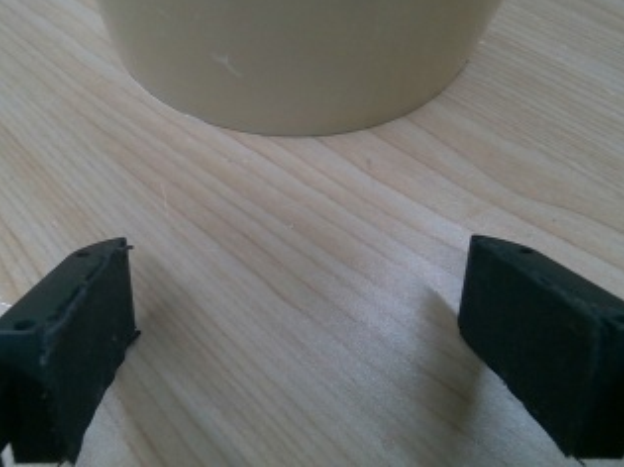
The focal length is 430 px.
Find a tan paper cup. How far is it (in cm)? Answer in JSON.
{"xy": [284, 64], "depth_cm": 10.6}
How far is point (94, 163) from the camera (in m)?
0.126
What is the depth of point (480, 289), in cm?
8.2
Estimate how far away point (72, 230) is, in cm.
11.5
